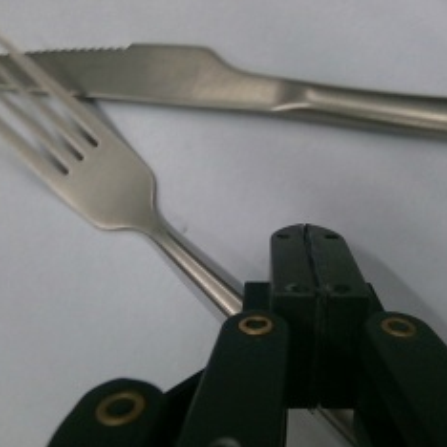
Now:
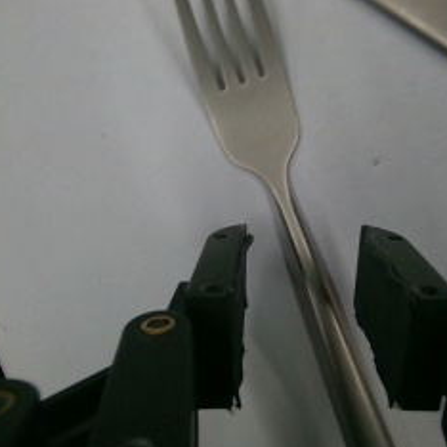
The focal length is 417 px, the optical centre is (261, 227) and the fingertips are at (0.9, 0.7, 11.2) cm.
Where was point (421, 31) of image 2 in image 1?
[174, 103]
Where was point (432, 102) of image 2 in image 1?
[213, 153]
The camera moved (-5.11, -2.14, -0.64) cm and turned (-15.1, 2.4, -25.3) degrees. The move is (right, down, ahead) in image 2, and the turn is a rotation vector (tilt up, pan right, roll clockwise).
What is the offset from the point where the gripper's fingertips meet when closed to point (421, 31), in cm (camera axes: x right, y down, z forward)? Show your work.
Same point in image 1: (174, 103)
Lens distortion: small
Corrected for the turn = (174, 103) rotated by (15.1, -2.4, 25.3) degrees = (240, -63)
Parallax in x = 240 - 421 = -181 px
Pixels from centre = 240 - 261 = -21 px
Depth = (focal length * move right - pixels from centre * move ahead) / parallax = (417 * (-5.11) - (-21) * (-0.64)) / (-181) = (-2130.87 - 13.44) / (-181) = -2144.31 / (-181) = 11.8 cm
Right of the camera = (x - centre x) * depth / focal length = (421 - 261) * 11.8 / 417 = 4.5 cm
Down from the camera = (y - centre y) * depth / focal length = (31 - 227) * 11.8 / 417 = -5.5 cm
From the fingertips = (right, down, depth) - fingertips = (4.5, -5.5, 11.8) - (0.9, 0.7, 11.2) = (3.6, -6.2, 0.6) cm
If I closed now, would that point be between the fingertips? no
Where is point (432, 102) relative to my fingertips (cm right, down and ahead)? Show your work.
Same point in image 1: (213, 153)
Lens distortion: small
Corrected for the turn = (213, 153) rotated by (15.1, -2.4, 25.3) degrees = (256, 15)
Parallax in x = 256 - 432 = -176 px
Pixels from centre = 256 - 261 = -5 px
Depth = (focal length * move right - pixels from centre * move ahead) / parallax = (417 * (-5.11) - (-5) * (-0.64)) / (-176) = (-2130.87 - 3.2) / (-176) = -2134.07 / (-176) = 12.1 cm
Right of the camera = (x - centre x) * depth / focal length = (432 - 261) * 12.1 / 417 = 5.0 cm
Down from the camera = (y - centre y) * depth / focal length = (102 - 227) * 12.1 / 417 = -3.6 cm
From the fingertips = (right, down, depth) - fingertips = (5.0, -3.6, 12.1) - (0.9, 0.7, 11.2) = (4.1, -4.3, 0.9) cm
If I closed now, would that point be between the fingertips? no
